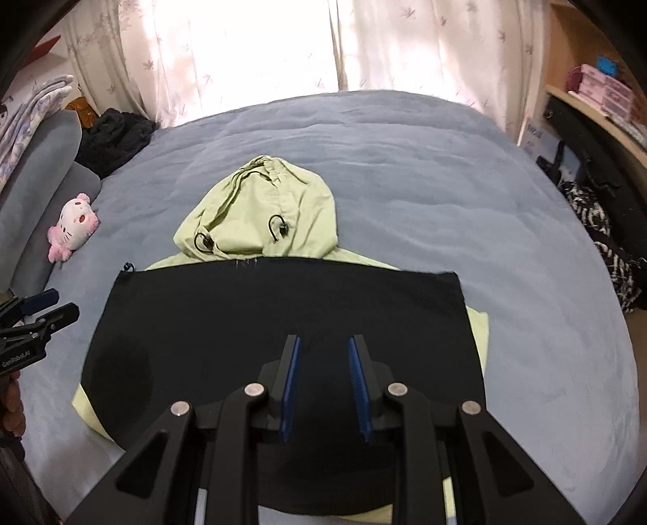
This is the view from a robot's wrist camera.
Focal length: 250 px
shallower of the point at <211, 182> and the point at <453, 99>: the point at <211, 182>
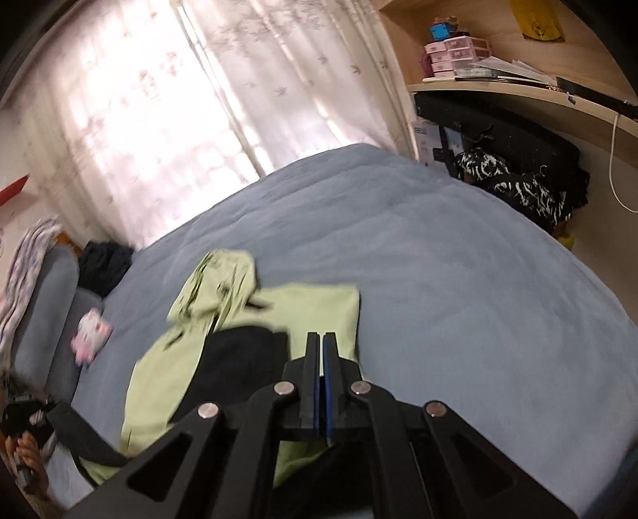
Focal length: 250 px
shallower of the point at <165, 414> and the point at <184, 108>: the point at <165, 414>
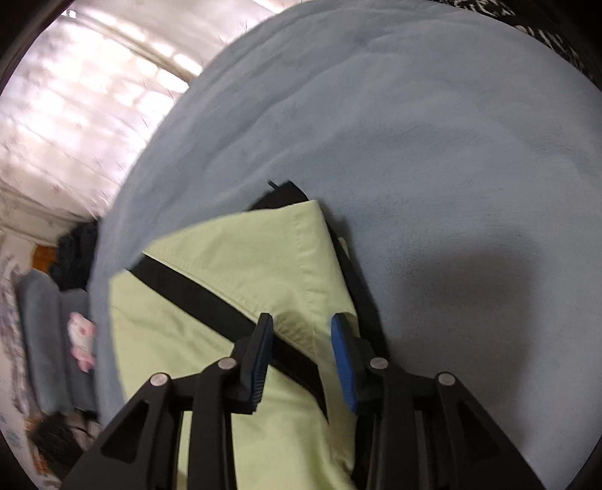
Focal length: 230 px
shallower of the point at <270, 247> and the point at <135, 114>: the point at <270, 247>
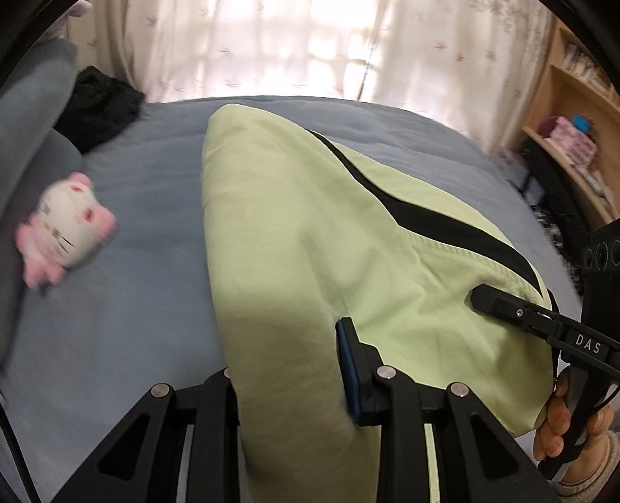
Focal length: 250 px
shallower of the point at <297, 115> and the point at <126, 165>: the point at <126, 165>
